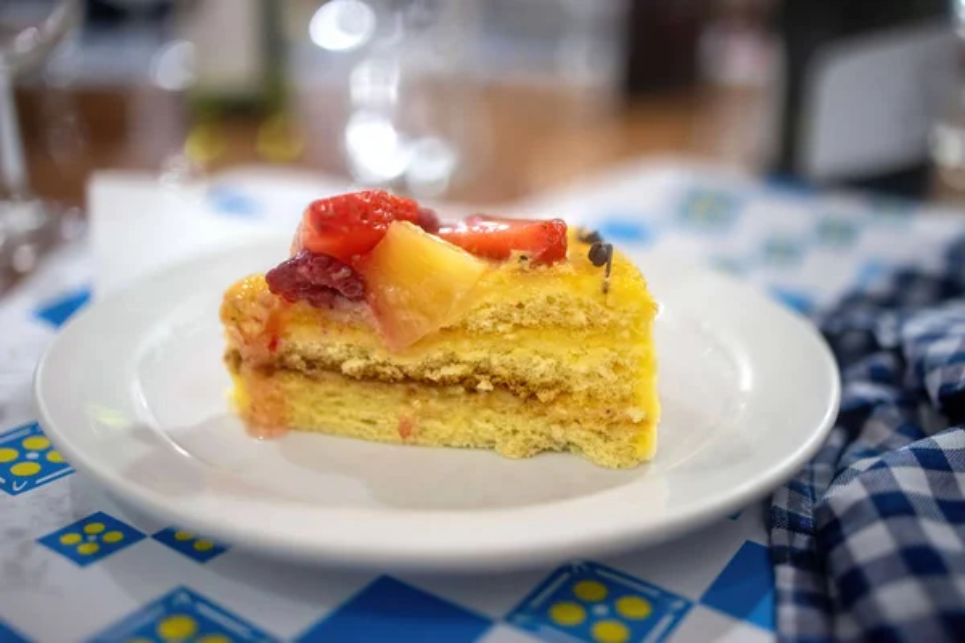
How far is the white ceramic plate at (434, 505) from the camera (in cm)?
31.9
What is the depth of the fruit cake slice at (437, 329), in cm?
33.7
